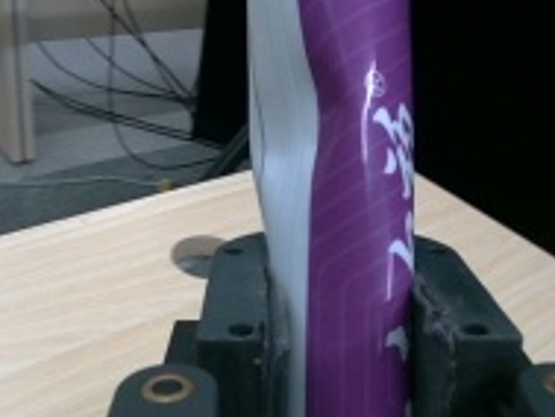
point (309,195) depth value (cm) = 8.6
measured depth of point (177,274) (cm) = 42.7
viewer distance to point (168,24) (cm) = 182.8
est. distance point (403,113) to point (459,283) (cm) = 2.4
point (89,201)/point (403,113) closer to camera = point (403,113)
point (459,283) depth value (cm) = 8.6
